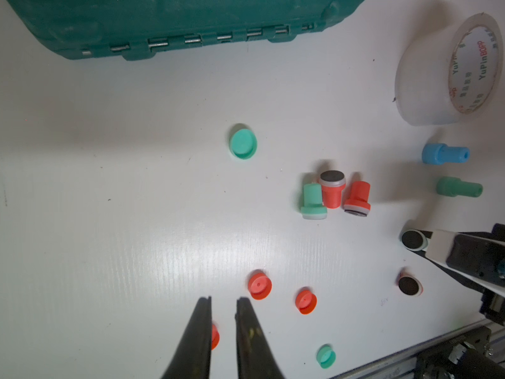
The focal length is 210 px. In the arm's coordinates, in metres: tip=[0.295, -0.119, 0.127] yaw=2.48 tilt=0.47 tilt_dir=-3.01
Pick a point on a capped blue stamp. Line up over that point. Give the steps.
Capped blue stamp: pixel (443, 154)
Where the gripper would land: (184, 228)
Gap right in the picture ~ 0.322 m
Gap up in the picture ~ 0.067 m
Picture right, in the arm's axes = (cos(yaw), sin(yaw)) = (cos(2.48), sin(2.48)) = (-0.789, 0.614)
Picture up, in the arm's axes = (-sin(yaw), cos(yaw)) = (-0.614, -0.789)
Move = gap right * picture right + gap up * picture up = 0.322 * (-0.789, 0.614) + 0.067 * (-0.614, -0.789) = (-0.295, 0.145) m
Target = tip + move = (0.295, -0.119) + (-0.295, 0.145) = (0.000, 0.026) m
Length of the move = sqrt((-0.295)**2 + 0.145**2) = 0.329 m
Lined up before the move (within 0.02 m)? 0.329 >= 0.02, so no
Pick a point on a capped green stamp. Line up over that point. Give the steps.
Capped green stamp: pixel (459, 186)
Where the gripper would land: (184, 228)
Gap right in the picture ~ 0.366 m
Gap up in the picture ~ 0.026 m
Picture right, in the arm's axes = (cos(yaw), sin(yaw)) = (cos(2.48), sin(2.48)) = (-0.789, 0.614)
Picture up, in the arm's axes = (-sin(yaw), cos(yaw)) = (-0.614, -0.789)
Move = gap right * picture right + gap up * picture up = 0.366 * (-0.789, 0.614) + 0.026 * (-0.614, -0.789) = (-0.305, 0.204) m
Target = tip + move = (0.295, -0.119) + (-0.305, 0.204) = (-0.010, 0.085) m
Length of the move = sqrt((-0.305)**2 + 0.204**2) = 0.367 m
Lined up before the move (within 0.02 m)? 0.367 >= 0.02, so no
